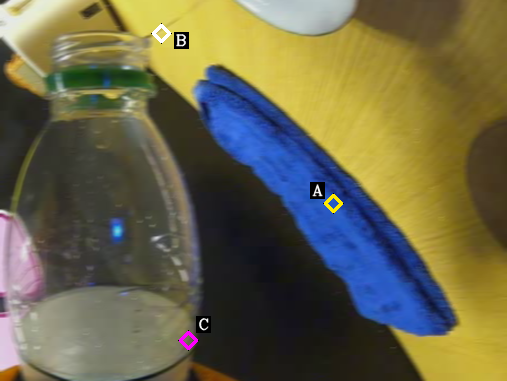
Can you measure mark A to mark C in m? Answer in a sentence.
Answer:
It's about 0.25 meters.
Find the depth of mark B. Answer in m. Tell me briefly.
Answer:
0.41 meters.
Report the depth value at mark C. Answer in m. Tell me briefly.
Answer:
About 0.10 meters.
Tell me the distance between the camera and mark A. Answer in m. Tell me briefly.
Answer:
Close to 0.33 meters.
